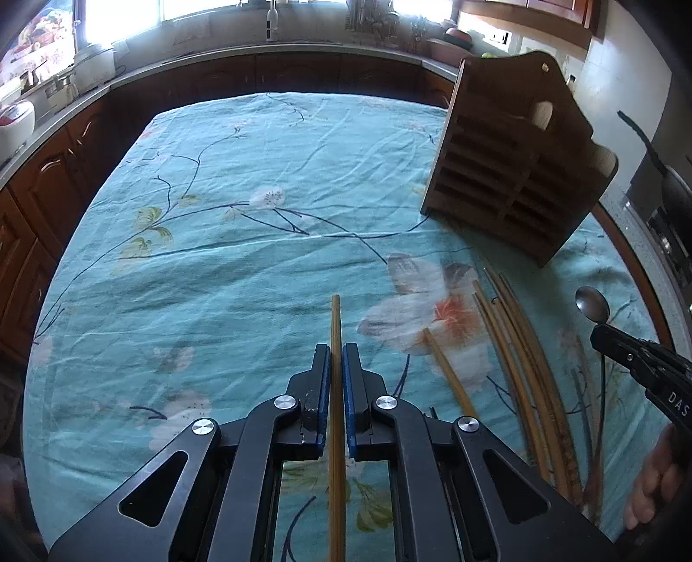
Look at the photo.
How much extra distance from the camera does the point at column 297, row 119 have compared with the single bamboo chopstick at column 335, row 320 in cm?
roughly 18.1 cm
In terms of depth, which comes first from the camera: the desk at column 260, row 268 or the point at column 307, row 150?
the desk at column 260, row 268
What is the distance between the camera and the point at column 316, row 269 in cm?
roughly 17.5 cm
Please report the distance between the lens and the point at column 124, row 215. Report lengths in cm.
roughly 19.1 cm
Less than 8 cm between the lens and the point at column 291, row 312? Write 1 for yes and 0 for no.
0
